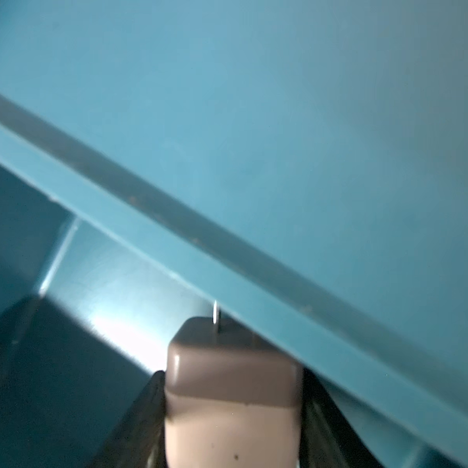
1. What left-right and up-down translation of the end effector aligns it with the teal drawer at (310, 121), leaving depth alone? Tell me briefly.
Roughly 14 millimetres right and 83 millimetres up.
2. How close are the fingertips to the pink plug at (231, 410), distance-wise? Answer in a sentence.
It's 25 millimetres.
